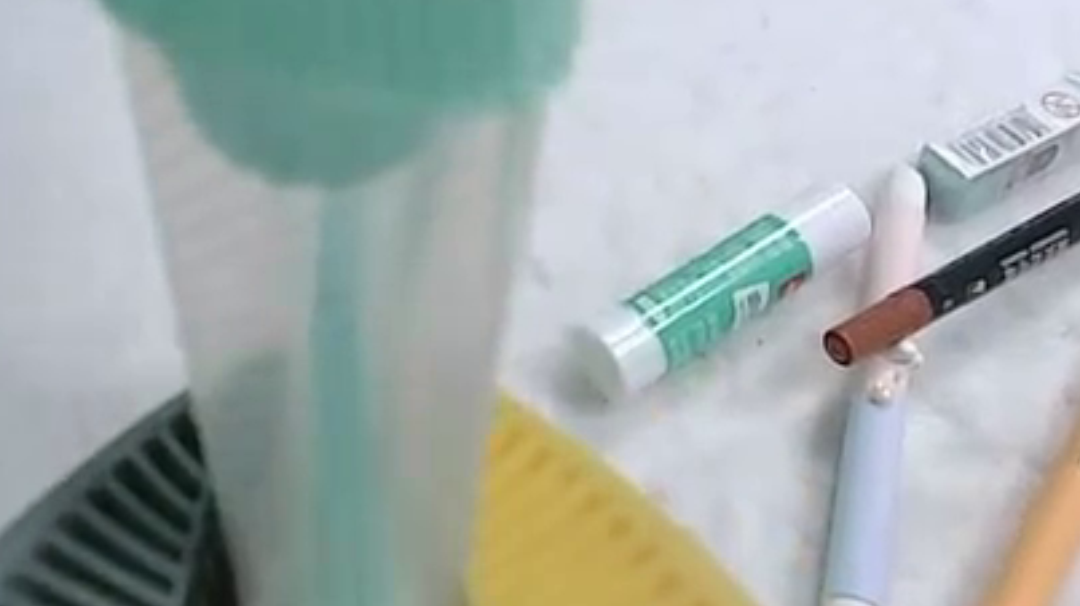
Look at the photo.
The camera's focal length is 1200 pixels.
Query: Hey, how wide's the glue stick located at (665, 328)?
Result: Around 1.9cm.
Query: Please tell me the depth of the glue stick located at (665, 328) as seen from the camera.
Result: Around 28.4cm.
